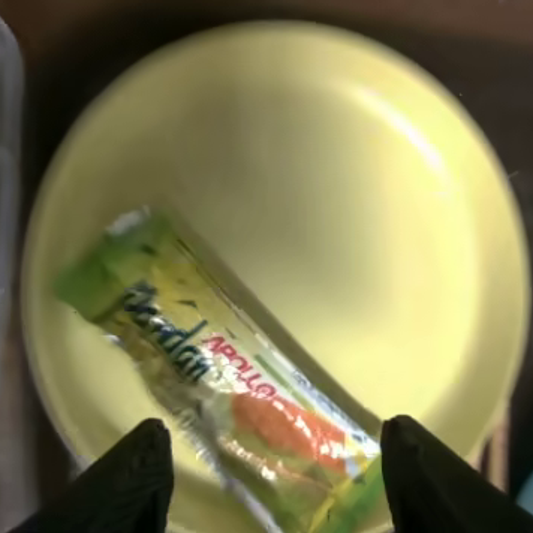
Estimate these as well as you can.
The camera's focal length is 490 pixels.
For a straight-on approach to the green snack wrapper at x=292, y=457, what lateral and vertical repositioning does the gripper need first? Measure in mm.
9 to the right, then 67 down
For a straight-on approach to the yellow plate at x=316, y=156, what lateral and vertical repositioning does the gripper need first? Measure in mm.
18 to the right, then 28 up
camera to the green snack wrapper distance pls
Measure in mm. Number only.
177
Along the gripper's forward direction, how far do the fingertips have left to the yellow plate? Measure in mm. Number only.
121
